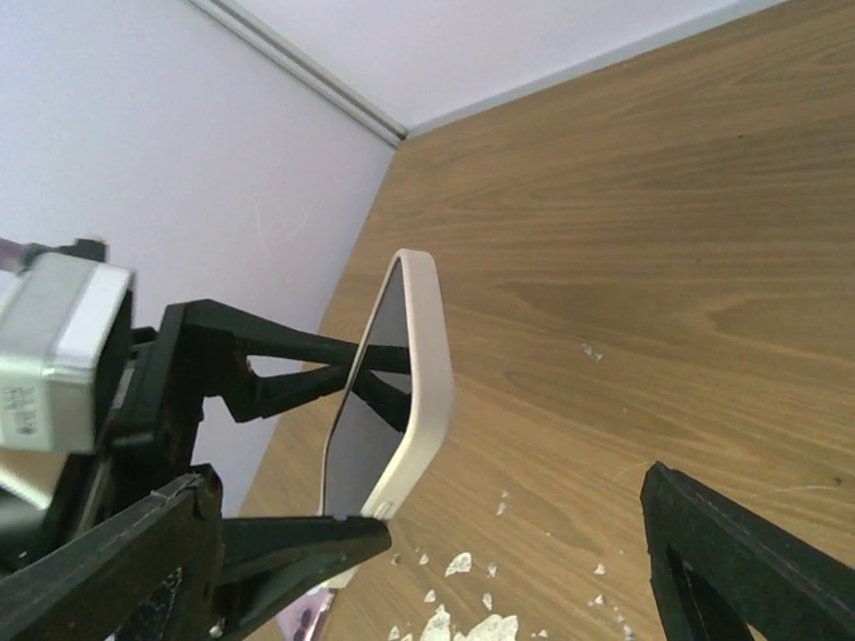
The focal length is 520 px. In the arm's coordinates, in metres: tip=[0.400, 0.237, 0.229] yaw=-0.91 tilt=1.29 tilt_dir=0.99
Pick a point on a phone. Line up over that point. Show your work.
Phone: pixel (393, 419)
Going straight down, the gripper lands at: (833, 629)
Gap right in the picture ≈ -0.049 m
Gap up in the picture ≈ 0.047 m
Picture right, in the arm's axes = (cos(yaw), sin(yaw)) = (cos(-0.91), sin(-0.91)) = (0.614, -0.790)
Picture up, in the arm's axes = (-sin(yaw), cos(yaw)) = (0.790, 0.614)
Move = gap right × picture right + gap up × picture up = -0.049 × (0.614, -0.790) + 0.047 × (0.790, 0.614) = (0.007, 0.068) m
Target = tip + move = (0.400, 0.237) + (0.007, 0.068) = (0.407, 0.305) m
Length of the move = √(0.007² + 0.068²) = 0.068 m
Lined up before the move (within 0.02 m)? 0.068 ≥ 0.02, so no
